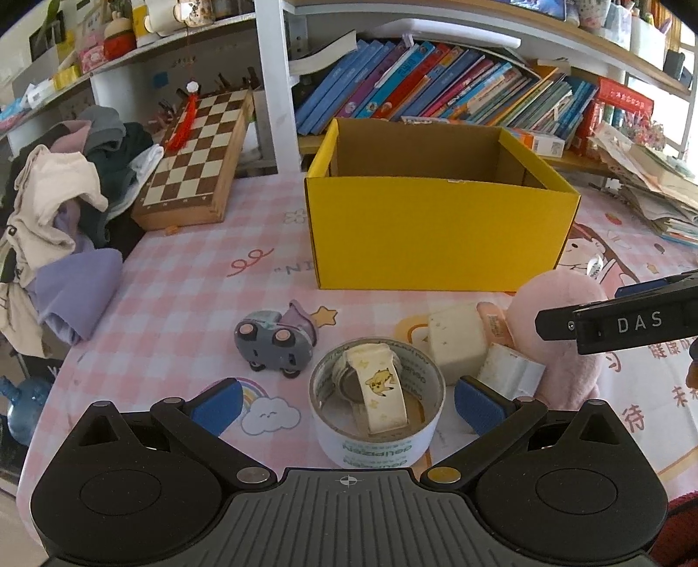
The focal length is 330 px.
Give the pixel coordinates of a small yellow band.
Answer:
(380,388)

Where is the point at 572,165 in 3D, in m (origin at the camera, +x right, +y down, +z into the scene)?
(0.457, -0.279, 0.514)

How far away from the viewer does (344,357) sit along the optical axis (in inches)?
8.02

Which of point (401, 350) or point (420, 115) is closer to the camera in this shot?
point (401, 350)

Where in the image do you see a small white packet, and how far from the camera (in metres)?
[508,371], 0.180 metres

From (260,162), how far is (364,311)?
1.491 ft

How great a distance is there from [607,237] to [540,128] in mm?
301

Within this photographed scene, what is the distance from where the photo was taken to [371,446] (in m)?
0.16

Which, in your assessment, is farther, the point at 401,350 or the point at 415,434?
the point at 401,350

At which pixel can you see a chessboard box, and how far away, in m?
[196, 153], 0.424 m

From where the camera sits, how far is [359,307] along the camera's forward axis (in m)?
0.30

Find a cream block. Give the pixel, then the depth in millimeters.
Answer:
[456,340], 231 millimeters

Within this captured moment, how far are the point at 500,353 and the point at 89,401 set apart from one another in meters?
0.35

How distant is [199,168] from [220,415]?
0.42 m

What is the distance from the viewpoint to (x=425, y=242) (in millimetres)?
271

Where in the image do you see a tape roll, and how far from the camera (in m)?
(378, 430), 0.164 m

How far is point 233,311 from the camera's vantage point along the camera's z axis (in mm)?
305

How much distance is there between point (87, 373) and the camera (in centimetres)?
24.9

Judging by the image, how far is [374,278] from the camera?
30.6 cm

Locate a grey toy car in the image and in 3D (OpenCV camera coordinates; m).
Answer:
[275,345], at (-0.054, 0.032, 0.229)

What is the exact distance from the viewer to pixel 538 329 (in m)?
0.17

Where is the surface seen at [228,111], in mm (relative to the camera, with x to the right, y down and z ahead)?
(-206, -320, 456)

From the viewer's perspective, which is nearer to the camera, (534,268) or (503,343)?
(503,343)
